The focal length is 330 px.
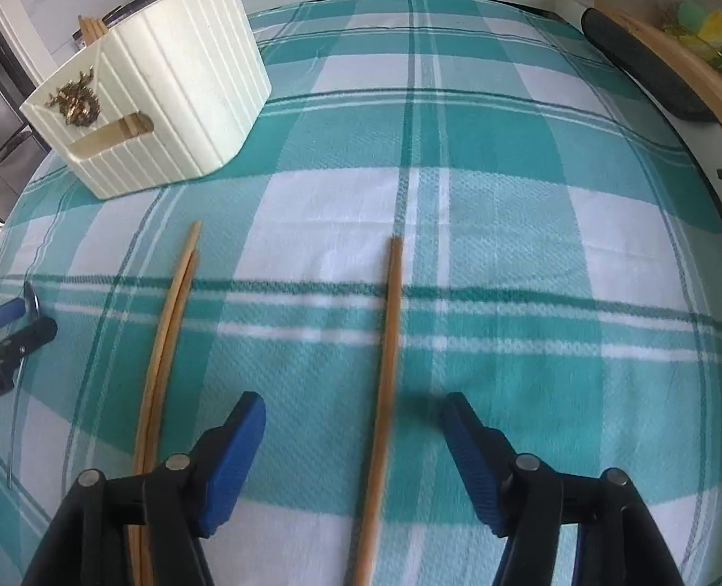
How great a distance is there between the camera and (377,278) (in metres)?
0.15

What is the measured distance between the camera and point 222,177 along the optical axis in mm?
195

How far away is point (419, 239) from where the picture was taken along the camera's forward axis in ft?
0.50

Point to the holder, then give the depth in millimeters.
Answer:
[154, 98], 134 millimeters

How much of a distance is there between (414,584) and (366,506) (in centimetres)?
4.0

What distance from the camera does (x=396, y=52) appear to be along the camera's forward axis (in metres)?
0.25

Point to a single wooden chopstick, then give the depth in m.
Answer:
[388,366], 0.128 m

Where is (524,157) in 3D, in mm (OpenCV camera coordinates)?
(100, -84, 171)

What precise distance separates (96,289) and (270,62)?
27.5 cm

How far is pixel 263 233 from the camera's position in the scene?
0.548 ft

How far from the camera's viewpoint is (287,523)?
0.10 m

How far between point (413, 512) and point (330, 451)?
0.132 ft

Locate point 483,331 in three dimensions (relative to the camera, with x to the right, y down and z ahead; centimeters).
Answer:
(5.1, 1.6, 13.0)

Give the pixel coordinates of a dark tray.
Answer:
[641, 66]

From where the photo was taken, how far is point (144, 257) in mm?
174

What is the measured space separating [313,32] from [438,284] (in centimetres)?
37.0

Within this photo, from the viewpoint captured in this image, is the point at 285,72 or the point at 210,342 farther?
the point at 285,72

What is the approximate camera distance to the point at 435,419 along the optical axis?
11.7 cm

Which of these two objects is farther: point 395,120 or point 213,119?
point 395,120
